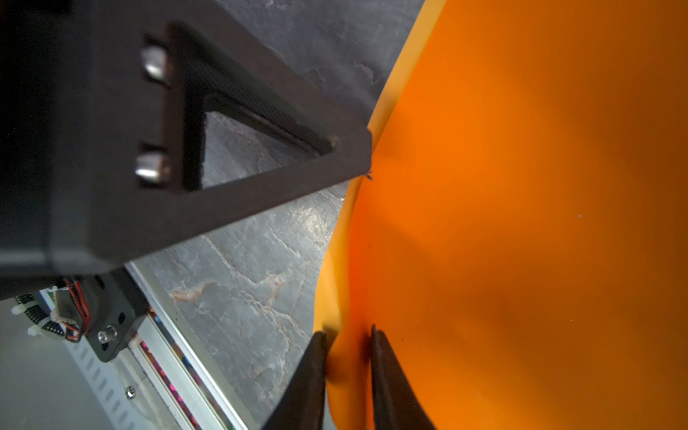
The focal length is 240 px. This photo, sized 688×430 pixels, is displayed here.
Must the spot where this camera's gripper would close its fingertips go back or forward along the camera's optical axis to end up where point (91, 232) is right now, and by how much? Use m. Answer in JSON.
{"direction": "back", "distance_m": 0.050}

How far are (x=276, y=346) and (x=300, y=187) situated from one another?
12.3 centimetres

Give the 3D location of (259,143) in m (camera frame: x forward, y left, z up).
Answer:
(0.145, 0.052, 0.036)

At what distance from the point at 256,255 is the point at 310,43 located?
11.9cm

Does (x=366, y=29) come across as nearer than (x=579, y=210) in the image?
No

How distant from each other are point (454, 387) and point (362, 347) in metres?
0.06

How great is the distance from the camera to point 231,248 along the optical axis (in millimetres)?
158

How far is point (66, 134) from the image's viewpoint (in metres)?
0.04

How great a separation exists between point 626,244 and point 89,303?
1.133ft

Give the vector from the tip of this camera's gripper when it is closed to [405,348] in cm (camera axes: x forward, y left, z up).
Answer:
(2.7, -3.1, -1.6)

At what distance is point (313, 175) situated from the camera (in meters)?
0.08

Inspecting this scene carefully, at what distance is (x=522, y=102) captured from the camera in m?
0.10

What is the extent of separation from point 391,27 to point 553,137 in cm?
8.5

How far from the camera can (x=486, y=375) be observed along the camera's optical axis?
11.3 cm

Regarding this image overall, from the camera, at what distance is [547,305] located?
0.10 metres

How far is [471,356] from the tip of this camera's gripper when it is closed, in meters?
0.07

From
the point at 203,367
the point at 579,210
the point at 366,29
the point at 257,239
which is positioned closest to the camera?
the point at 579,210

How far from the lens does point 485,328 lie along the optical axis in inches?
4.40

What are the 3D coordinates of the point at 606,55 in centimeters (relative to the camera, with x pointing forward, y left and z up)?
(9.2, -9.9, 5.4)

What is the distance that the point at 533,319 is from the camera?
0.11m

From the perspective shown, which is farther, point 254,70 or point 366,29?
point 366,29

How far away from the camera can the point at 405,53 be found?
113 mm

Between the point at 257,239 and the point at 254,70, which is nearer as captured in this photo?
the point at 254,70

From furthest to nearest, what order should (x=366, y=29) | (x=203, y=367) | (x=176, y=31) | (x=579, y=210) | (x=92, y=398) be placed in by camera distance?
(x=92, y=398), (x=203, y=367), (x=366, y=29), (x=579, y=210), (x=176, y=31)

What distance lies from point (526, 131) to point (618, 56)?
0.04 meters

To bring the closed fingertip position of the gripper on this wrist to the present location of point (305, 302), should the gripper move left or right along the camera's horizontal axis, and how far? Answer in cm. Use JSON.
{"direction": "left", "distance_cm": 2.4}

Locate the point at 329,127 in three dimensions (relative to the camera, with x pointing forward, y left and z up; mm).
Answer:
(79, 6, 24)
